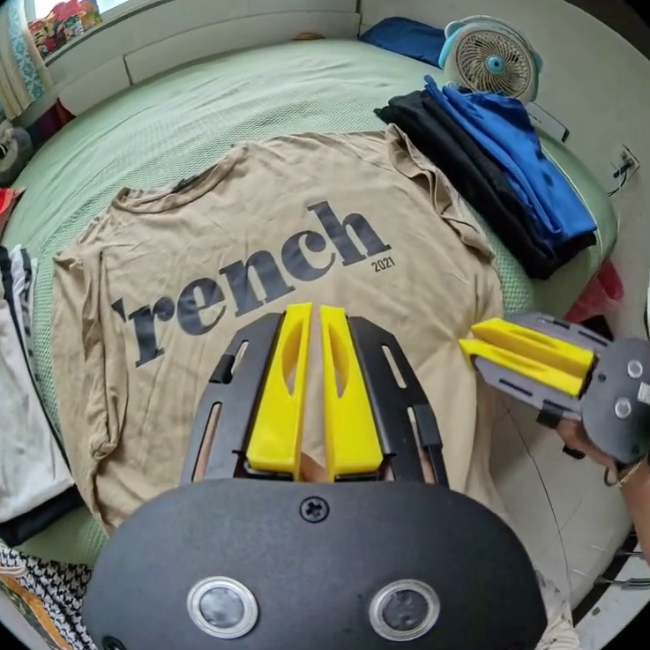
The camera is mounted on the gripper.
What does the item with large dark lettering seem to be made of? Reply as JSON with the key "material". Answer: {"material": "fabric"}
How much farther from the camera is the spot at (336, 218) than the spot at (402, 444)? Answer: about 0.225 meters
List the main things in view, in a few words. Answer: Shirt, folded clothes, bed, fan, grippers, wall socket, curtain
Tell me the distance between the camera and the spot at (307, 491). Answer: about 0.050 meters
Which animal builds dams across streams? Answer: The beaver
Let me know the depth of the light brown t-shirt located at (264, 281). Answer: about 0.265 meters
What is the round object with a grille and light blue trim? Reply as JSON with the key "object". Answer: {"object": "fan"}
